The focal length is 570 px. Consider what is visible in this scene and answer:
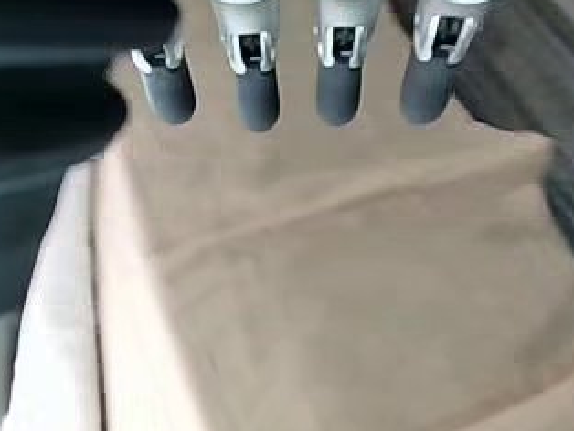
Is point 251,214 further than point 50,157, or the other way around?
point 251,214

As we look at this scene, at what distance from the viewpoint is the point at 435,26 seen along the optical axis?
0.131 metres

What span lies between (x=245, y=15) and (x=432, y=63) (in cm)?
4.6

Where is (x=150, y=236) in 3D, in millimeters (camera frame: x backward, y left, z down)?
(-422, 102, 15)

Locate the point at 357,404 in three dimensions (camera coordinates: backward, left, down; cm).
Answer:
(-40.6, -4.8, 13.2)

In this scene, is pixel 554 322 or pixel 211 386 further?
pixel 554 322

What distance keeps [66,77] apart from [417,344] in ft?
1.321

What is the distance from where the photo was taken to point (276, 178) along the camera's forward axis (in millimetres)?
457

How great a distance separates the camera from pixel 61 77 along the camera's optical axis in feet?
0.212

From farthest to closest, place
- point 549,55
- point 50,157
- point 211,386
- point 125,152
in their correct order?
point 549,55, point 125,152, point 211,386, point 50,157

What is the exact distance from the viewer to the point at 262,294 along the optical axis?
0.423 m

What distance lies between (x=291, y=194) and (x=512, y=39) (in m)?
0.527

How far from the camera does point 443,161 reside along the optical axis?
19.64 inches

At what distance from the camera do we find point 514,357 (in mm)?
444

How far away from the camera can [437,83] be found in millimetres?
146

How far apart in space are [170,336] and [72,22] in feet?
1.196

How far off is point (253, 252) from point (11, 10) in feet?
1.250

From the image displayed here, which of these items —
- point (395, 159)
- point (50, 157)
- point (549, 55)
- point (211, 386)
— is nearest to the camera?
point (50, 157)

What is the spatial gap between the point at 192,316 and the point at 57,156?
1.162ft

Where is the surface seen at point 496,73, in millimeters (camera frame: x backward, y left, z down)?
(-842, -296, -202)

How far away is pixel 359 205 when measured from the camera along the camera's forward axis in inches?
18.29

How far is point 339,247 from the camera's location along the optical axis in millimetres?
449
